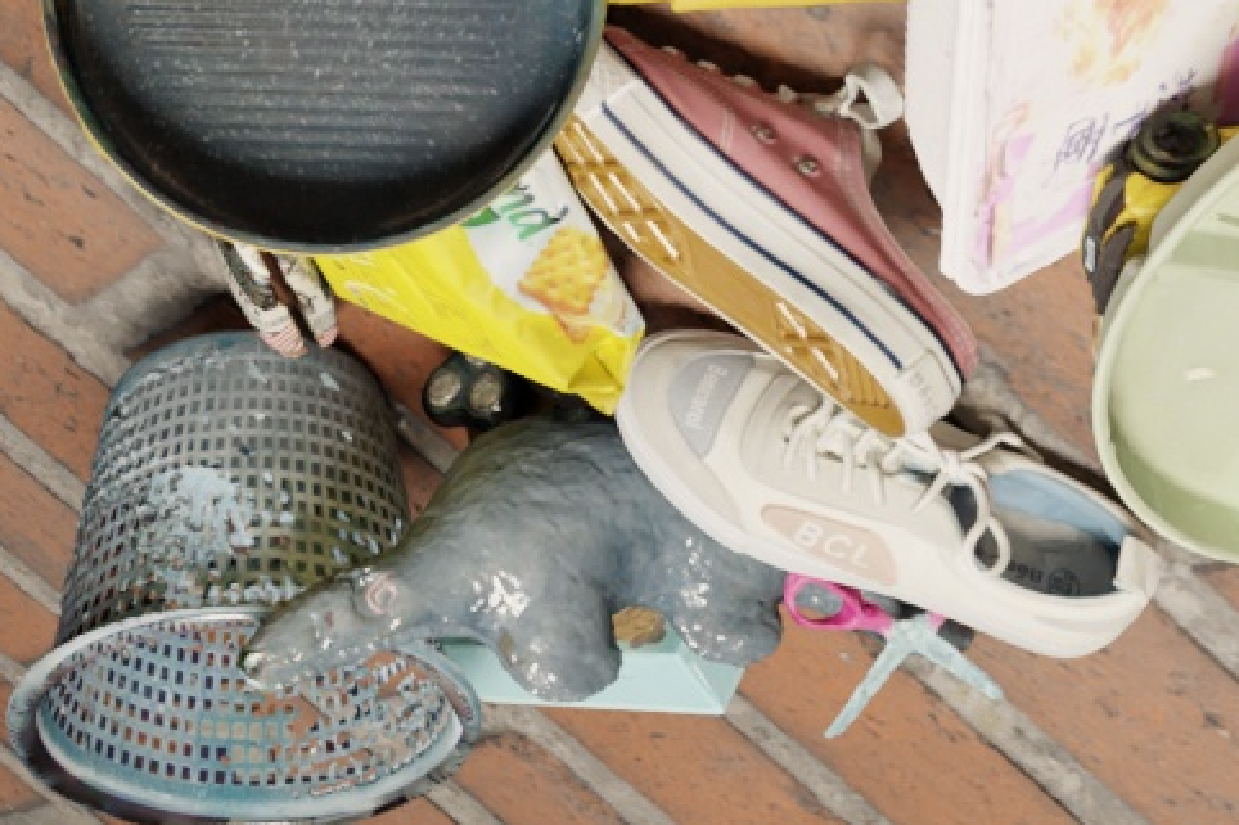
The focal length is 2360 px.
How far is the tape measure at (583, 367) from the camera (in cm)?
106.8
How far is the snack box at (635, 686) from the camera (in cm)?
122.5
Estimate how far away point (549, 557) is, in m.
1.02
